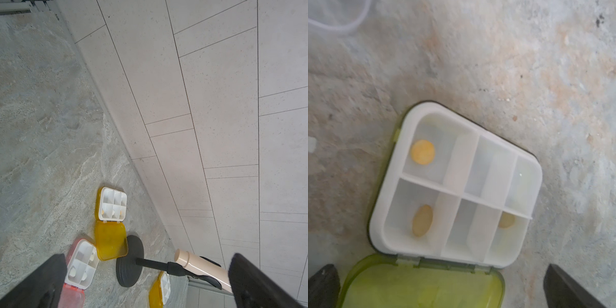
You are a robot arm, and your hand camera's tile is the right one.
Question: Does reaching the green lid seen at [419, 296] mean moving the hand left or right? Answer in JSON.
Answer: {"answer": "left"}

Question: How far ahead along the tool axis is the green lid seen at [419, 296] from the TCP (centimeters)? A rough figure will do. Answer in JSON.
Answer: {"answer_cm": 1}

